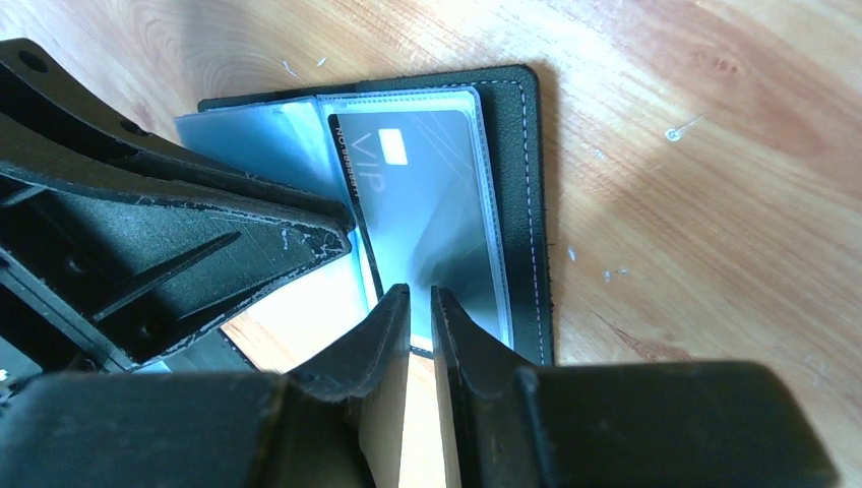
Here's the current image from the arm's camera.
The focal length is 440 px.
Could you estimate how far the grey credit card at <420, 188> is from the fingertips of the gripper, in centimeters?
Approx. 3.7 centimeters.
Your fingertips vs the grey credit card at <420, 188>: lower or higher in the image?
Lower.
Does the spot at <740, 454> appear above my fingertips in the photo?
No.
